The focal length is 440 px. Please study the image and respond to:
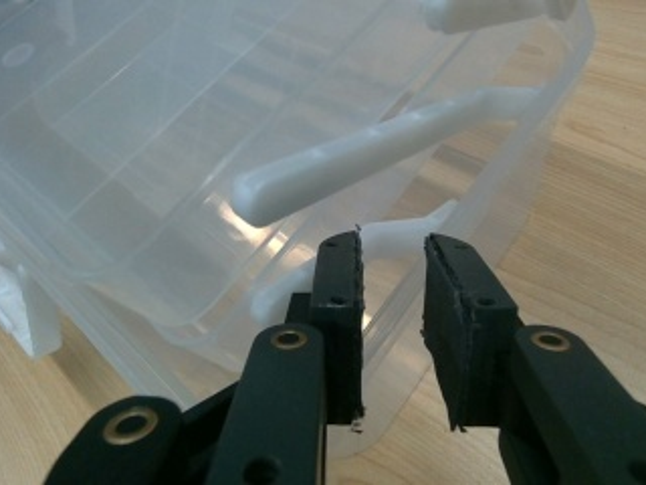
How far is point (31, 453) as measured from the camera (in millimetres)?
222

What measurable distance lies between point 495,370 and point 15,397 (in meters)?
0.261

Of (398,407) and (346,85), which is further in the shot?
(346,85)

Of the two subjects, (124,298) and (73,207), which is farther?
(73,207)

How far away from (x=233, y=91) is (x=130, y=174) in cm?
9.2

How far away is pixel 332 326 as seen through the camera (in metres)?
0.077

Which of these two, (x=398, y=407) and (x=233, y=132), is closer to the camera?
(x=398, y=407)

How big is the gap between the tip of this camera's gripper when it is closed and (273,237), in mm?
146

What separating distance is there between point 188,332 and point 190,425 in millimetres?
178

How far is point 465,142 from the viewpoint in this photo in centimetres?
25.3

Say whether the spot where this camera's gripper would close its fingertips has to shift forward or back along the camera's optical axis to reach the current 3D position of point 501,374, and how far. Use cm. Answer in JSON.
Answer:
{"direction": "back", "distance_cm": 3.7}

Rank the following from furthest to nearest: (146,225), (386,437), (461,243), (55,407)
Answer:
(146,225) > (55,407) > (386,437) > (461,243)

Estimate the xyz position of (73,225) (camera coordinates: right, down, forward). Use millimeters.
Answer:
(-160, -11, 294)

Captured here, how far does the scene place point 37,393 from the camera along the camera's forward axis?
0.239 metres

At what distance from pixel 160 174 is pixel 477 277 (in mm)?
261

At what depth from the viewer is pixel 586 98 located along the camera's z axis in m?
0.249

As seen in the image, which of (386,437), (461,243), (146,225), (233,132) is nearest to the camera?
(461,243)

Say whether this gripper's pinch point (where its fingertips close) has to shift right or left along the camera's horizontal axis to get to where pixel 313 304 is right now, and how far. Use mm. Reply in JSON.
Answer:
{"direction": "left", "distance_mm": 18}

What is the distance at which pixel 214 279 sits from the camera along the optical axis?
247 mm

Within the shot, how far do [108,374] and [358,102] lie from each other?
217 millimetres

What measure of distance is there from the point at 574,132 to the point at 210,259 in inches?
8.61

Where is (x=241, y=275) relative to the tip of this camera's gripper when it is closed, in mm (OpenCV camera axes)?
(-61, 12, 133)

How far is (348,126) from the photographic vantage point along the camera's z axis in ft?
0.919

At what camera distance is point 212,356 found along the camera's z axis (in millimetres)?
223

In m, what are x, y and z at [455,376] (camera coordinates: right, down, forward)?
(0.024, 0.024, 0.078)

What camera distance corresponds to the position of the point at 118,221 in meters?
0.287

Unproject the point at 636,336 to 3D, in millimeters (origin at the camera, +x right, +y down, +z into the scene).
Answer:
(134, 40, 177)
